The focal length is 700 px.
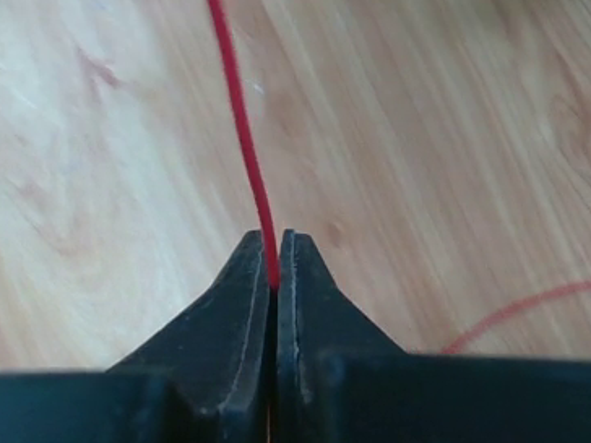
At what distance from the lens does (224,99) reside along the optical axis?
0.870 feet

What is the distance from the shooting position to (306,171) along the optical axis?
26.5cm

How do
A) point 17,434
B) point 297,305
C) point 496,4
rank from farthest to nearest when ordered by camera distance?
point 496,4
point 297,305
point 17,434

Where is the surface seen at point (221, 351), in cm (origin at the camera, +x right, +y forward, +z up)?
(-0.9, 8.5, -1.5)

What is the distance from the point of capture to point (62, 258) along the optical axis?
26.7cm

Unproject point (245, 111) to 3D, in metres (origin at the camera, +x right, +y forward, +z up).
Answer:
(-0.019, 0.264, 0.043)

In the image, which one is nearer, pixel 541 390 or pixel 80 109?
pixel 541 390

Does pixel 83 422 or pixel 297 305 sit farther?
pixel 297 305

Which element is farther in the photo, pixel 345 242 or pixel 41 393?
pixel 345 242

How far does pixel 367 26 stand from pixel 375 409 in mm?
245

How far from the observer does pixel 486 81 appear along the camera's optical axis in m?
0.263

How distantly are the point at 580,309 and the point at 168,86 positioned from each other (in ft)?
0.579

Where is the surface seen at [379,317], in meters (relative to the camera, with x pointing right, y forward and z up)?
(0.031, 0.266, -0.035)

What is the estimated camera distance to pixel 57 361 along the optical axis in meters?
0.268

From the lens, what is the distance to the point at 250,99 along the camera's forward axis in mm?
265

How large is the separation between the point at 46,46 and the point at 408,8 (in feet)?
0.464

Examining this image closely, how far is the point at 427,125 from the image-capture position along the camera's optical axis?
26.4 centimetres

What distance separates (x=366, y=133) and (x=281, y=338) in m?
0.182

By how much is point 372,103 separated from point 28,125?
0.134 meters

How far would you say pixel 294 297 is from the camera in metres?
0.105

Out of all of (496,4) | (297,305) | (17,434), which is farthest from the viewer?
(496,4)

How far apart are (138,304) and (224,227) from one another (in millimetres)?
44

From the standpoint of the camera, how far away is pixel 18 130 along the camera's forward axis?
0.874 ft
